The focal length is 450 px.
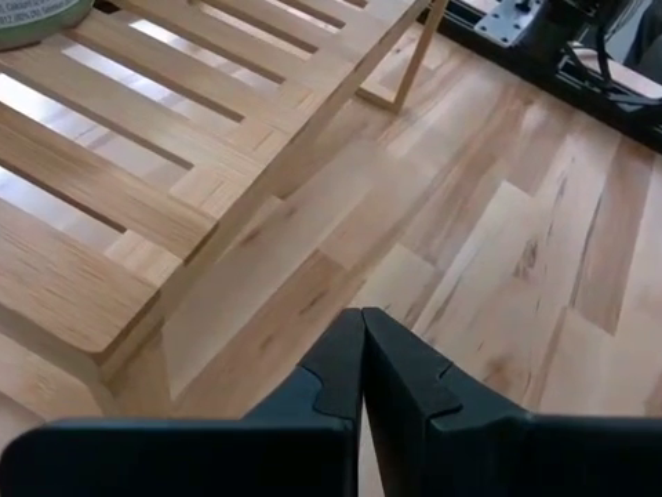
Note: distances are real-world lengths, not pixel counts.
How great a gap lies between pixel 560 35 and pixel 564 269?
0.308m

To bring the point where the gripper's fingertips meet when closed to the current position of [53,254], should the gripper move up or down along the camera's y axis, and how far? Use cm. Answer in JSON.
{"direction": "up", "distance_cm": 1.9}

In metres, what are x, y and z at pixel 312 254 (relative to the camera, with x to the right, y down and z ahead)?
(-0.014, 0.004, 0.324)

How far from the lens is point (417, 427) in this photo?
0.062m

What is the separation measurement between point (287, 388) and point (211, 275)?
0.241 metres

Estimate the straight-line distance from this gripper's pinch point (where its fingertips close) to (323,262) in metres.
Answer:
0.213

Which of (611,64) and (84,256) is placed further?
(611,64)

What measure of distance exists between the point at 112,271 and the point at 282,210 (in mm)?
245

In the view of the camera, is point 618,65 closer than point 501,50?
No

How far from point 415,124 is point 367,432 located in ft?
1.006

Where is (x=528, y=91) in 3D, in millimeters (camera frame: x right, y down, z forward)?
(240, -190, 544)

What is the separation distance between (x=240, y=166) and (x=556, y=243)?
1.135 ft

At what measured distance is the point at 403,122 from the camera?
1.470 ft

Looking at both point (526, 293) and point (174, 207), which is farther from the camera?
point (526, 293)

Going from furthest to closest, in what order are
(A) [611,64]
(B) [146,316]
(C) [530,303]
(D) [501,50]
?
(A) [611,64], (D) [501,50], (C) [530,303], (B) [146,316]

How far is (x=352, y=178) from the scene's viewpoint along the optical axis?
0.381 meters

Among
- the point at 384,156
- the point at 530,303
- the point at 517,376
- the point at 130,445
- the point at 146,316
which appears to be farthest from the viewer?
the point at 384,156

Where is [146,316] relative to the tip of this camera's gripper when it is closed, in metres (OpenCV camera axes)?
(-0.051, -0.004, -0.008)

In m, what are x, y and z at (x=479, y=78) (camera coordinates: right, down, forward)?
(0.178, -0.204, 0.538)

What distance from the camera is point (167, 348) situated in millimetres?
260

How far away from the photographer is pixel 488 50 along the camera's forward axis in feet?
1.857

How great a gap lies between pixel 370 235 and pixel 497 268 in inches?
4.17

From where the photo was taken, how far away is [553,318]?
34.1cm

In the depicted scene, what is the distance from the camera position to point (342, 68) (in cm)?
17.0

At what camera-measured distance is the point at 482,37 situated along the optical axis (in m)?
0.564

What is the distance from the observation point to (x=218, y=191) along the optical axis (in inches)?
4.80

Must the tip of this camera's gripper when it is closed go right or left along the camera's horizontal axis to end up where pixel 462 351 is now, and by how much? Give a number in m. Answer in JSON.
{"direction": "right", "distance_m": 0.081}
